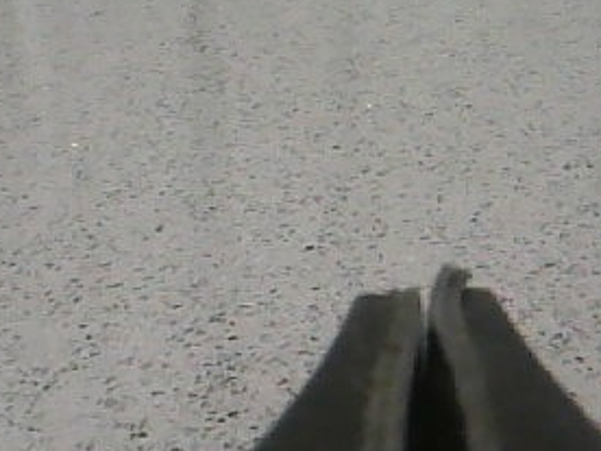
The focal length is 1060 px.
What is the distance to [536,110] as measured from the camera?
0.38 meters

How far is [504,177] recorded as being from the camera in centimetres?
33.2

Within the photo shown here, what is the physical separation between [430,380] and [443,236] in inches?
7.81

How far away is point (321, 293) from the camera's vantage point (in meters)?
0.29

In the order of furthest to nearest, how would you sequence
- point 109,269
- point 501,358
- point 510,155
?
point 510,155 → point 109,269 → point 501,358

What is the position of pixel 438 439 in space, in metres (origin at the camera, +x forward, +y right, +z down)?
(0.103, 0.013, 0.020)

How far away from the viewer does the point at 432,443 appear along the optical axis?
10.6cm

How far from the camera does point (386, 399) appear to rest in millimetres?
96

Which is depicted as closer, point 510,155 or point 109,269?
point 109,269

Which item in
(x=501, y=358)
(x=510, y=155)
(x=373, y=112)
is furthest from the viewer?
(x=373, y=112)

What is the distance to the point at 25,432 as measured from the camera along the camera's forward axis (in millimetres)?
253

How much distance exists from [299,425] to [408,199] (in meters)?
0.24

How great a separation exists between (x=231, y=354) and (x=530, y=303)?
0.08m

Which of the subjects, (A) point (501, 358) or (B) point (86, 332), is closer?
(A) point (501, 358)

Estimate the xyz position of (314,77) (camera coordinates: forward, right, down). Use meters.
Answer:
(0.423, 0.005, -0.059)

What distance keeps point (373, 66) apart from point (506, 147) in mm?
93

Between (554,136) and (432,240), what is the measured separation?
0.254ft

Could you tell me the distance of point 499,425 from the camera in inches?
3.45

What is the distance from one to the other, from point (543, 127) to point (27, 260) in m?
0.17

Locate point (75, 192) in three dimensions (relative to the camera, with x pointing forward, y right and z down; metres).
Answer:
(0.354, -0.072, -0.011)

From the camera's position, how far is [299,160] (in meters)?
0.36

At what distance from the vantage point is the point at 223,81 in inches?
16.84

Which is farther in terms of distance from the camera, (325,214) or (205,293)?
(325,214)
